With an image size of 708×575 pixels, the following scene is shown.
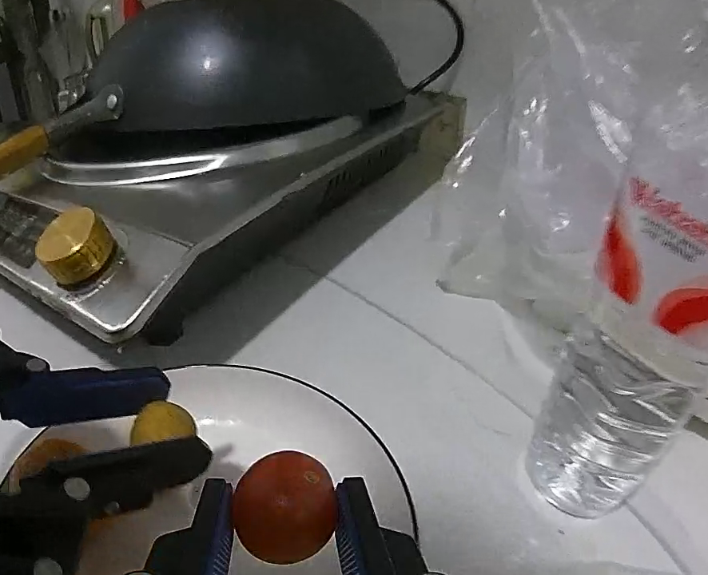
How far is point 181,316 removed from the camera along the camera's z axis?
280mm

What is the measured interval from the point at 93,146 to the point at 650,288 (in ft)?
1.173

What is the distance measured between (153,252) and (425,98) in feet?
1.149

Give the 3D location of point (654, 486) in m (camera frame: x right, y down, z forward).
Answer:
(0.163, 0.095, 0.209)

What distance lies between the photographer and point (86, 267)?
21.2cm

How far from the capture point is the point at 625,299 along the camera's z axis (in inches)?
5.86

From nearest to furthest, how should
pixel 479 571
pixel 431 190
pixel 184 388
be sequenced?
pixel 479 571 → pixel 184 388 → pixel 431 190

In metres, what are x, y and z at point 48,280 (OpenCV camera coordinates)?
(-0.162, -0.009, 0.227)

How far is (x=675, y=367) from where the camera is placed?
14.2cm

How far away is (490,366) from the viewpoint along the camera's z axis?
0.908ft

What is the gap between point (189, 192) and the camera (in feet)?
0.901

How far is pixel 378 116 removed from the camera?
1.277 feet

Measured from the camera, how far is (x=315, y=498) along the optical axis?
10.3 cm

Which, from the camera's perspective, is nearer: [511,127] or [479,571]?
[479,571]

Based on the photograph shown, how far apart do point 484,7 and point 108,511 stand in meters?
0.522

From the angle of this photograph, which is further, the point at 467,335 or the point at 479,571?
the point at 467,335

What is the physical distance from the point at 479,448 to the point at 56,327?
28.1 cm

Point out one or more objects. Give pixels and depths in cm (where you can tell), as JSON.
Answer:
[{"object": "red fruit", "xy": [284, 508], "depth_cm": 10.0}, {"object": "water bottle", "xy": [650, 288]}]
